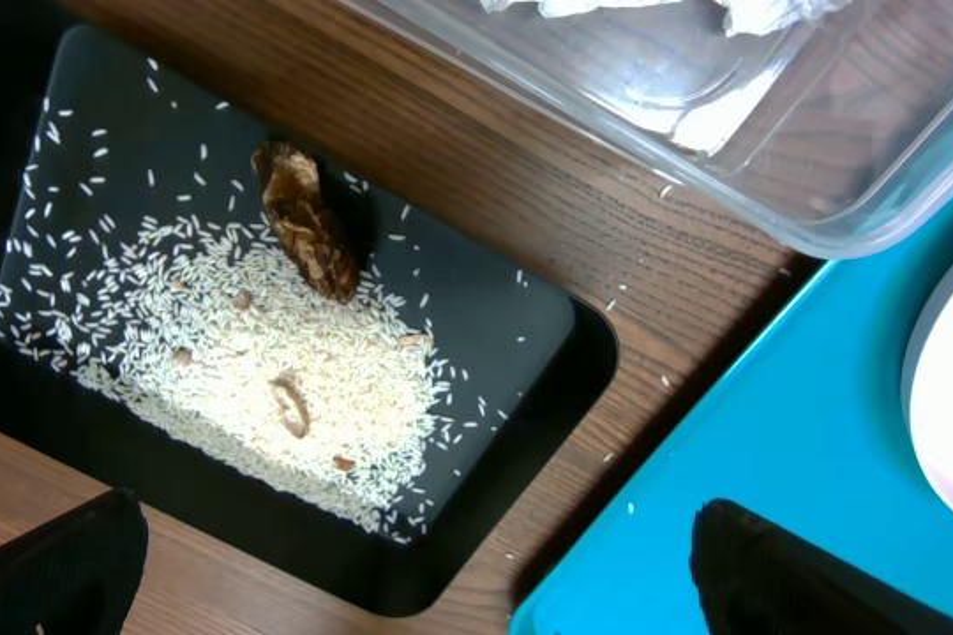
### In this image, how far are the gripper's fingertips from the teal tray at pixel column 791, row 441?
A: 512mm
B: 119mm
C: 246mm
C: 246mm

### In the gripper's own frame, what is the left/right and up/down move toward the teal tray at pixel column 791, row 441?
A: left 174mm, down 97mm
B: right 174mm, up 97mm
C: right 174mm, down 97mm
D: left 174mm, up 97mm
C: right 174mm, down 97mm

